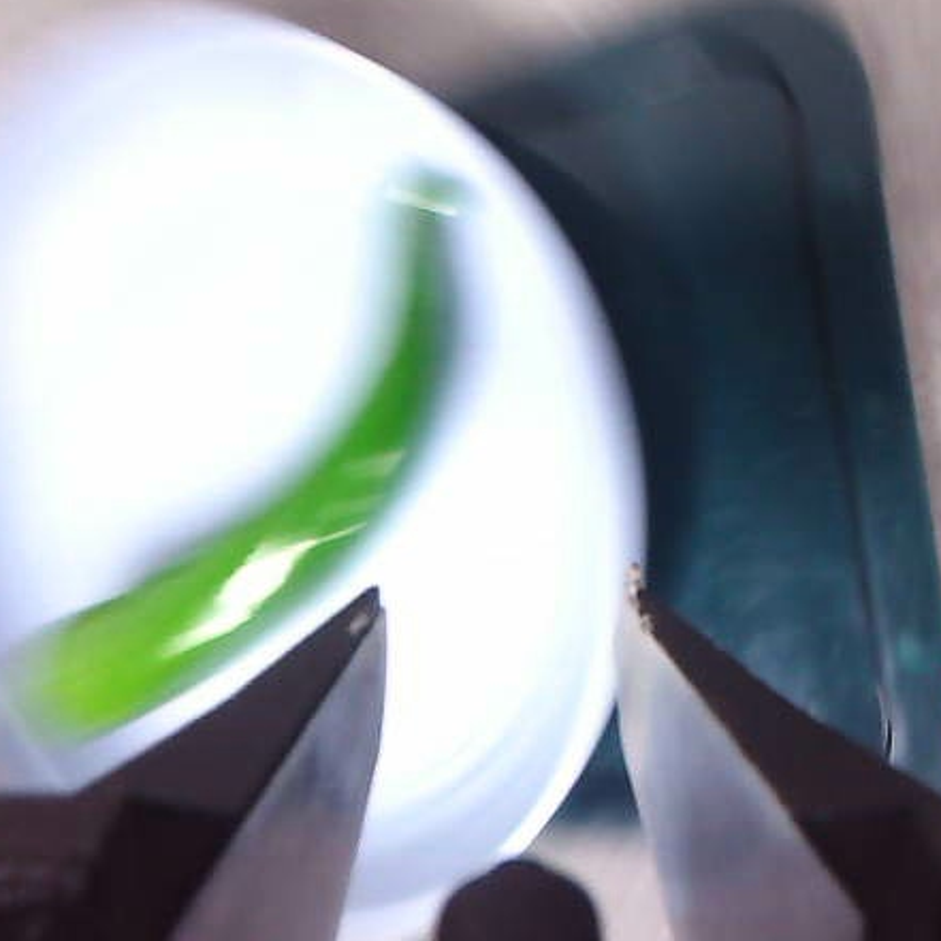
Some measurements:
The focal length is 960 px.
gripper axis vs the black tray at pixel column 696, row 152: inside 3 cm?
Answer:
no
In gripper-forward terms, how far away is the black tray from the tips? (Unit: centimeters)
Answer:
~8.6 cm
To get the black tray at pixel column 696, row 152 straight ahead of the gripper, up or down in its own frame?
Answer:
up
